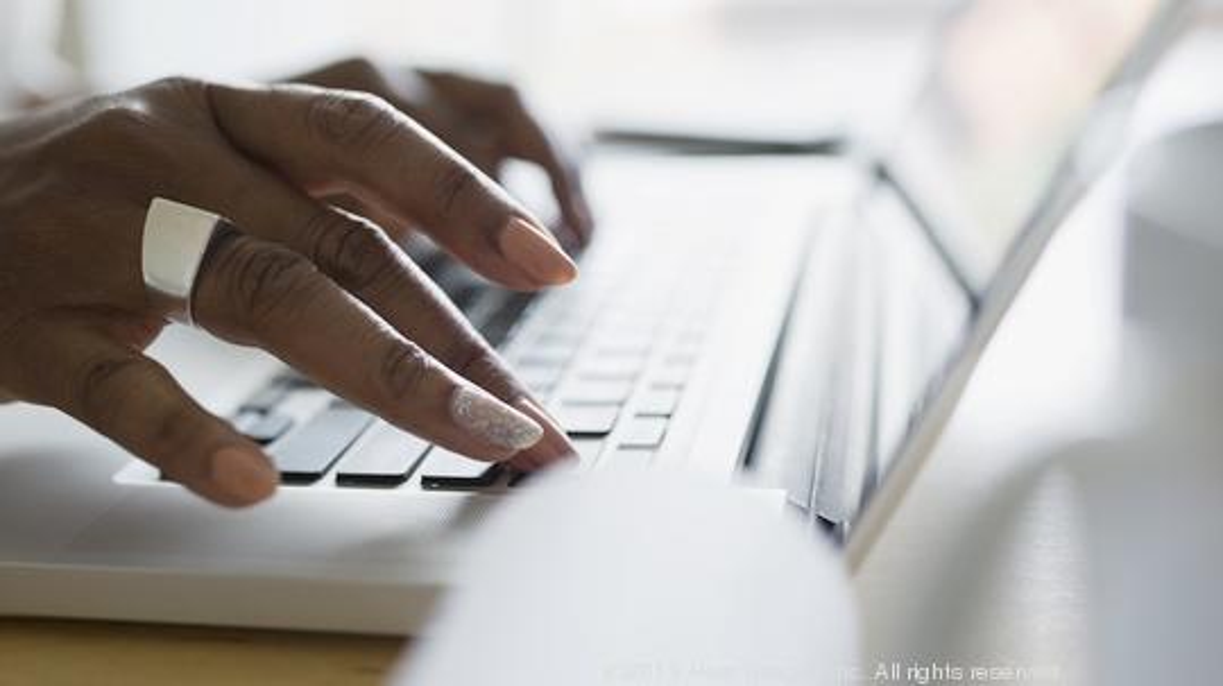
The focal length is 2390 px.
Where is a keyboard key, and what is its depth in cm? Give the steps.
Position in the image: (318, 444)
Edge pixels: (279, 469), (365, 413)
Span in the image = √((365 - 279)² + (469 - 413)²) = 103 px
Physical span ≈ 1.7 cm
Depth = focal length × physical span / span in the image = 2390 × 1.7 / 103 = 39.4 cm
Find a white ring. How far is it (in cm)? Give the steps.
Position in the image: (175, 254)
Edge pixels: (168, 315), (180, 202)
Span in the image = √((180 - 168)² + (315 - 202)²) = 114 px
Physical span ≈ 1.8 cm
Depth = focal length × physical span / span in the image = 2390 × 1.8 / 114 = 37.7 cm
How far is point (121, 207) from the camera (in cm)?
38.2
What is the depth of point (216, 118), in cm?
40.2
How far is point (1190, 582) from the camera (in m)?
0.352
